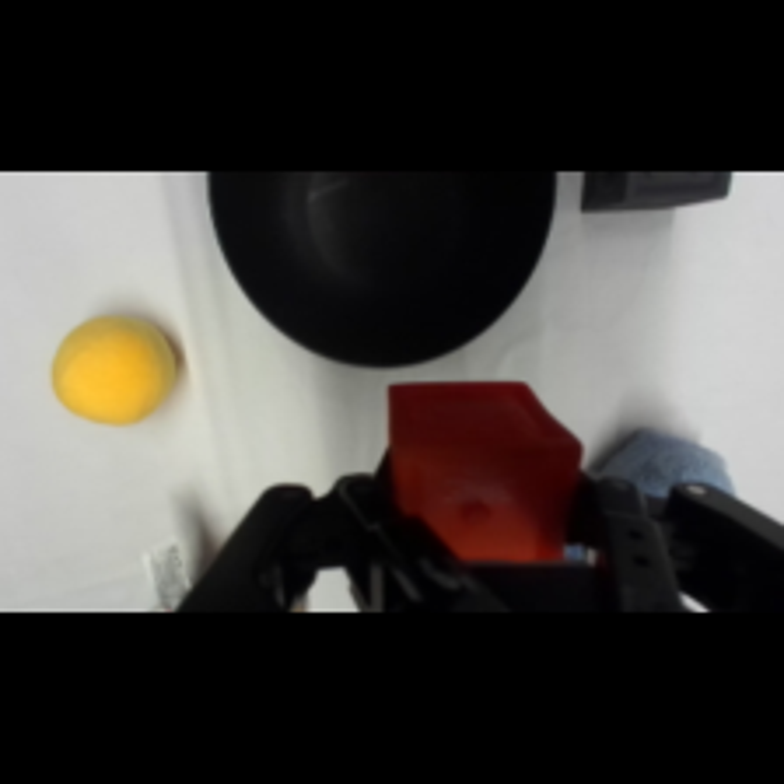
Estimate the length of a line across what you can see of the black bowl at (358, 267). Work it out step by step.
Actual size: about 16.3 cm
Opposite edges: (232, 269), (533, 269)
Apparent size = 533 - 232 = 301 px
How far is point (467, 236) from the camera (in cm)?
27.6
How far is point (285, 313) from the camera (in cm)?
24.6
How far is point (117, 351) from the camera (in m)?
0.252
